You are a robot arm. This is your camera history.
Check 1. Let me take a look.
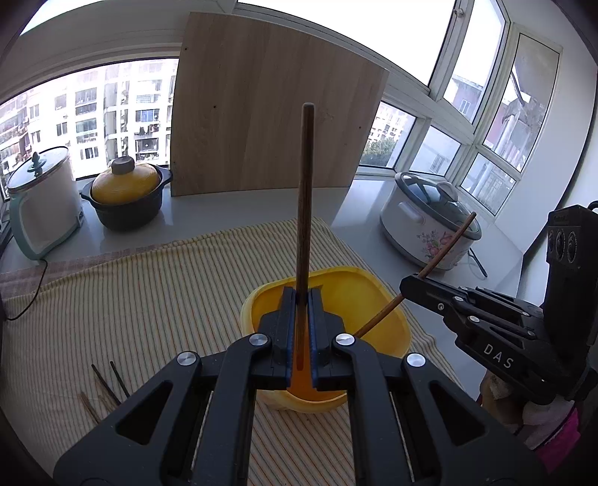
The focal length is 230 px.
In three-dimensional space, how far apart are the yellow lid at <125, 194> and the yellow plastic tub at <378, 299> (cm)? 41.2
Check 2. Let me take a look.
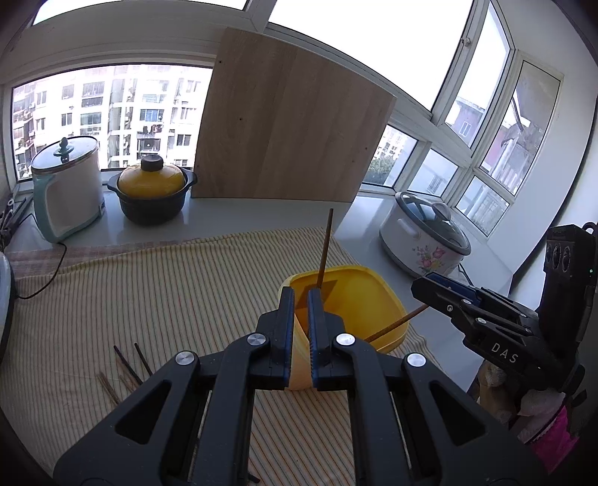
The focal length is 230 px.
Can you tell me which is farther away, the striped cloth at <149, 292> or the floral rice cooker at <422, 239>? floral rice cooker
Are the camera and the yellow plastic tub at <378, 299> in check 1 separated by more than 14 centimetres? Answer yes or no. yes
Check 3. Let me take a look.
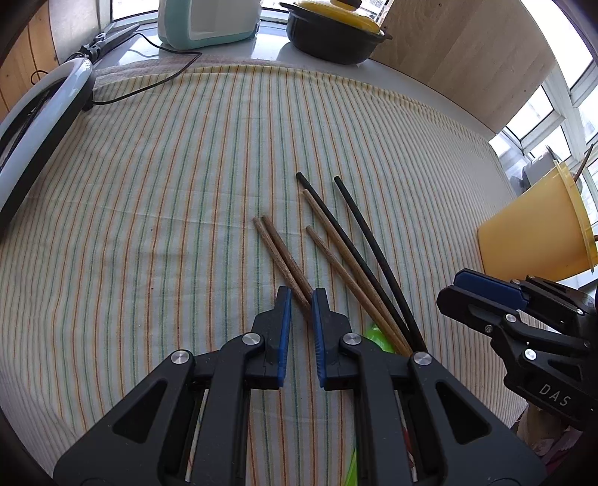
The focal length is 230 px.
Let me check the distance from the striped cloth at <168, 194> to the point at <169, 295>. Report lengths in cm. 6.5
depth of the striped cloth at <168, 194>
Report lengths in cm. 13.2
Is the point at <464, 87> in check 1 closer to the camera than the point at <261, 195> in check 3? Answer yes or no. no
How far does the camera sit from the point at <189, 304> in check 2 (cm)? 30.8
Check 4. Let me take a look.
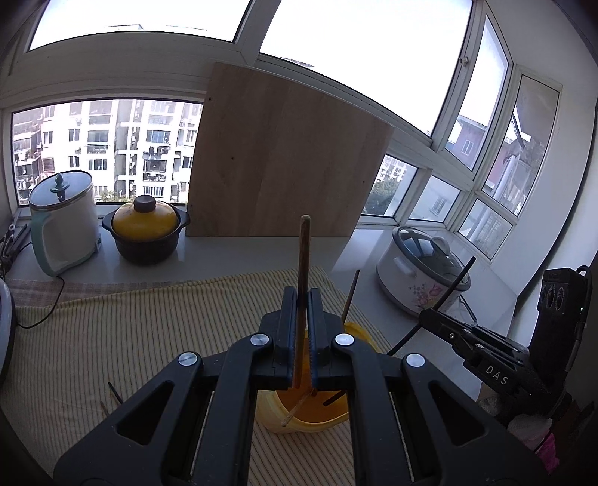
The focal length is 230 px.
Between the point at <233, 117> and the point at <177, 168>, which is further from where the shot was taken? point at <177, 168>
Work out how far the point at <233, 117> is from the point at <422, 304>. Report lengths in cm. 60.9
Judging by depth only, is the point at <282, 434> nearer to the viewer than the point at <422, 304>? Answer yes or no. yes
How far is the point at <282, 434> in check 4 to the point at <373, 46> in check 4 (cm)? 97.3
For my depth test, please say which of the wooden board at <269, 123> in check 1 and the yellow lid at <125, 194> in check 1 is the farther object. wooden board
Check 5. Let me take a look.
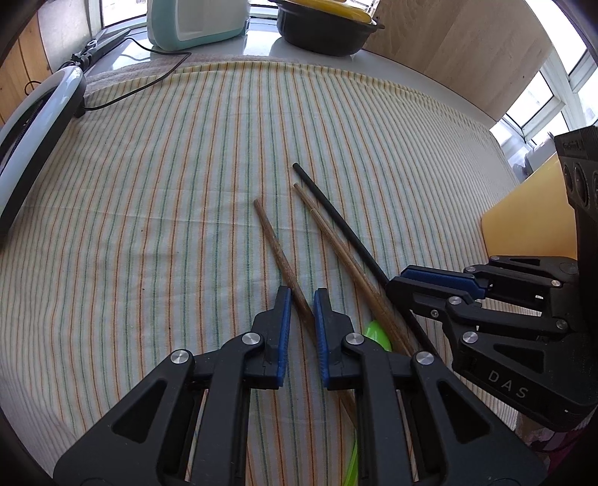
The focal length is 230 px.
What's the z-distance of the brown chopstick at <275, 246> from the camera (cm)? 13.5
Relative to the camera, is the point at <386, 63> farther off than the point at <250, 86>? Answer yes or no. yes
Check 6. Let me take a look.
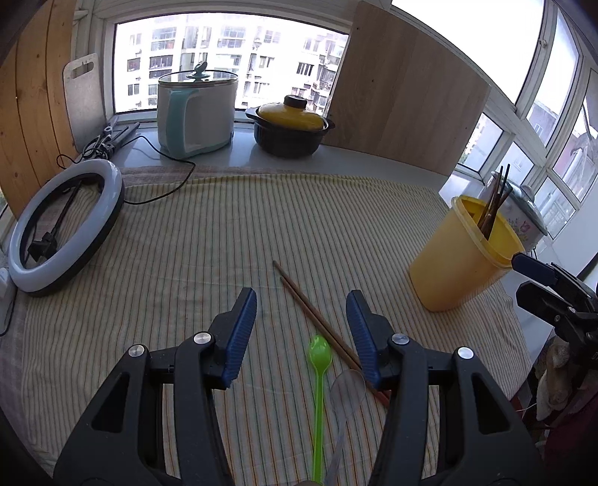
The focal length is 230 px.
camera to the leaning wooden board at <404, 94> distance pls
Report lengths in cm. 48.3
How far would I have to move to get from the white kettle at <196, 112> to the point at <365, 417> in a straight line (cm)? 48.6
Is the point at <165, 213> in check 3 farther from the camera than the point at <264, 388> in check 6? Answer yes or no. no
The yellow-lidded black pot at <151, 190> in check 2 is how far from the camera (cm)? 35.5
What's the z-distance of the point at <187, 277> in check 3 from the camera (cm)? 11.8
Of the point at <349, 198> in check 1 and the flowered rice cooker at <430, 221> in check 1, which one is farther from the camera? point at <349, 198> in check 1
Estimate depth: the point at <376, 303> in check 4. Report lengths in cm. 55.0
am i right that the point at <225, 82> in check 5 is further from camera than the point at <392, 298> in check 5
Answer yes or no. yes
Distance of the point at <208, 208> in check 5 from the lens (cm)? 13.4
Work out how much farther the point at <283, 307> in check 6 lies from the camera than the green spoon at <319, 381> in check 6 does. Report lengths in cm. 4.9
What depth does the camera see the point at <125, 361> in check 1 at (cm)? 19.5
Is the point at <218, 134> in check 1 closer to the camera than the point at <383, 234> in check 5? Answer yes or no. no
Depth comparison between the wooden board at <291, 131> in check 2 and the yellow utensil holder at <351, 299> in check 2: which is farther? wooden board
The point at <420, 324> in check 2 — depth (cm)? 44.2
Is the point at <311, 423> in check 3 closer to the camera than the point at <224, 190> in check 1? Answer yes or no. yes
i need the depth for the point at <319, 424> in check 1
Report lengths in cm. 21.0
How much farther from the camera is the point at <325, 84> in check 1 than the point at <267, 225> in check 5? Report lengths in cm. 33.1
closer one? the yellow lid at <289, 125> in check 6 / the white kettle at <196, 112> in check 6 white kettle
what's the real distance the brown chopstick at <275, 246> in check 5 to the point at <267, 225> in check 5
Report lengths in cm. 1.3
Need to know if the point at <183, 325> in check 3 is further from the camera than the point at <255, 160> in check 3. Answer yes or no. no
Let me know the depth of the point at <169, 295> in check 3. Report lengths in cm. 11.0
